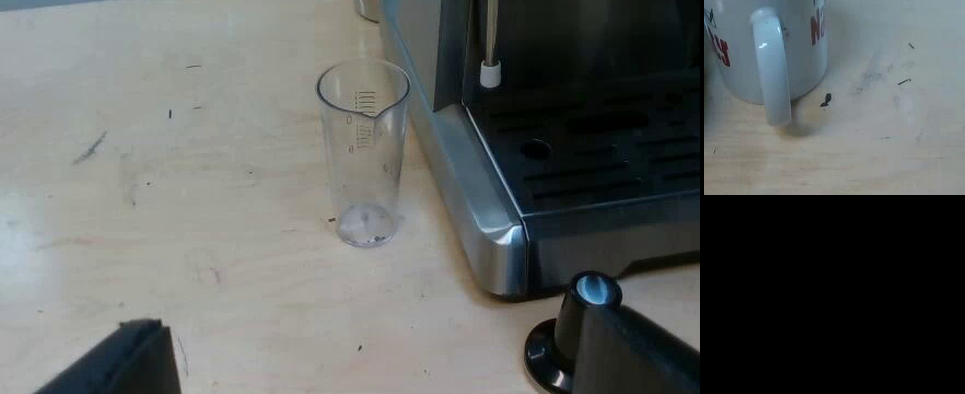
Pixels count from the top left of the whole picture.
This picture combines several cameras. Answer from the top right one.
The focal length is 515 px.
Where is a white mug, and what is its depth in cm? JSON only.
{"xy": [765, 32], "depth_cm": 29.1}
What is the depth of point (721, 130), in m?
0.36
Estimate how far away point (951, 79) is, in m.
0.36
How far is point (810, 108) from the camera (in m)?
0.36
